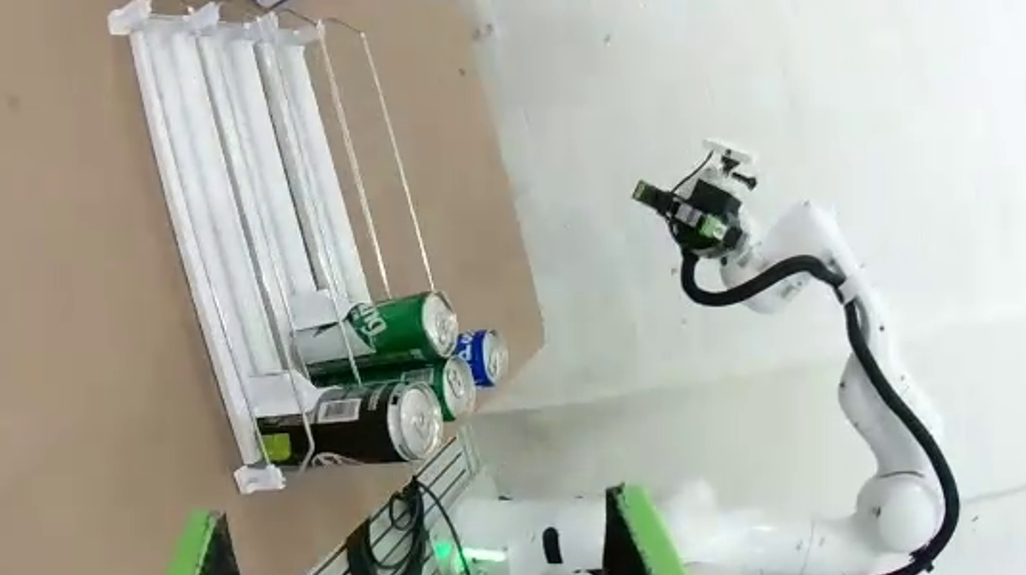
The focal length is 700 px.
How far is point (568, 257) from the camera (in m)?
2.036
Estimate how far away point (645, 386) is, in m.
2.019
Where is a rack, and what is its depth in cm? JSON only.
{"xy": [263, 232], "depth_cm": 56.2}
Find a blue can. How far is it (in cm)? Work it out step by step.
Position in the image: (482, 347)
Edge pixels: (481, 330), (481, 386)
Size in pixels = 386 - 330 = 56 px
Actual size ≈ 4.7 cm
Depth = focal length × actual size / size in pixels = 700 × 4.7 / 56 = 58.8 cm
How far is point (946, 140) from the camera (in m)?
1.500
